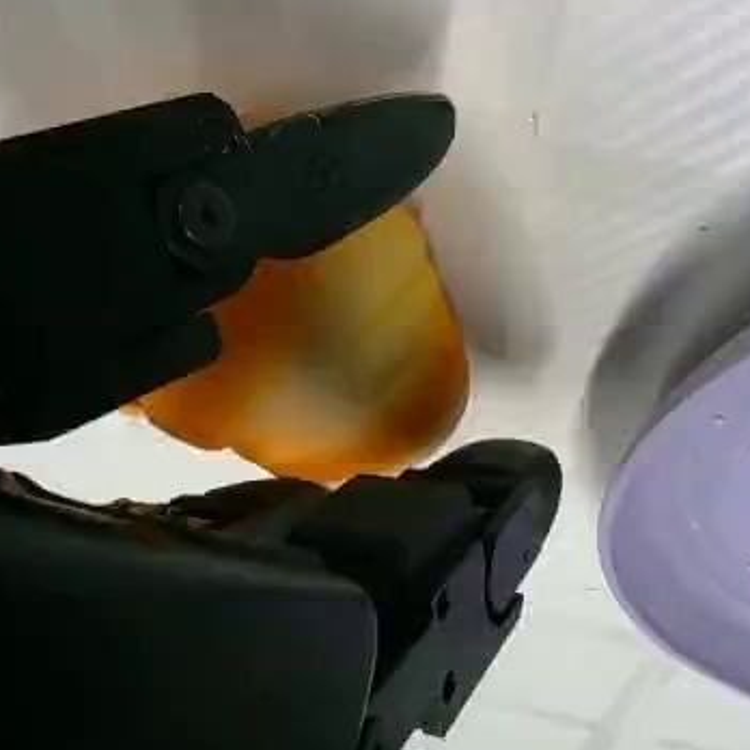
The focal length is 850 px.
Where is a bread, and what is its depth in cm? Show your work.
Location: (332, 384)
Endpoints: (174, 437), (452, 314)
Apparent span = √((452 - 174)² + (437 - 314)²) = 304 px
Physical span ≈ 5.9 cm
Depth = focal length × physical span / apparent span = 850 × 5.9 / 304 = 16.5 cm
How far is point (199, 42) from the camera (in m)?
0.15
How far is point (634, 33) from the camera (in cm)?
12.8
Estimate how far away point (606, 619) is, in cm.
27.9
